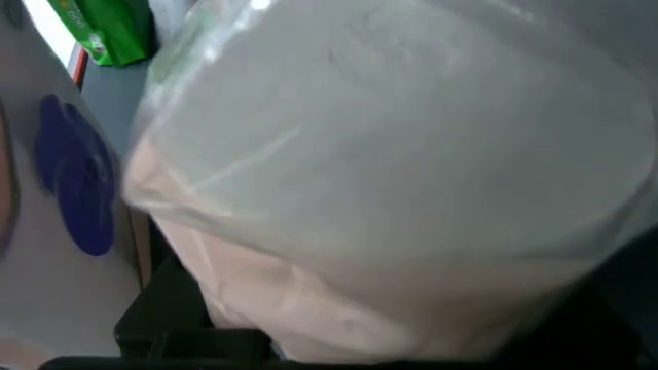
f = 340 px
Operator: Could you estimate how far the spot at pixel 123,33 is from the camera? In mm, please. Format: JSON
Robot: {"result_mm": 385}
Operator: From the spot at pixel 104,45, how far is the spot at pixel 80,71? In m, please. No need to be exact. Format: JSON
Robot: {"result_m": 0.05}
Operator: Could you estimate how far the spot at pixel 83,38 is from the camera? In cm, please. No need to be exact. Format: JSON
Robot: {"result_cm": 38}
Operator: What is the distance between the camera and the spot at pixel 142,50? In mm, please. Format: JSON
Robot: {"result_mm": 406}
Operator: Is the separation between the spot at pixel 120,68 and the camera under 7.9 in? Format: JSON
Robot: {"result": false}
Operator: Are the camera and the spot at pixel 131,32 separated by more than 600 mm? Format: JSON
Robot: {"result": false}
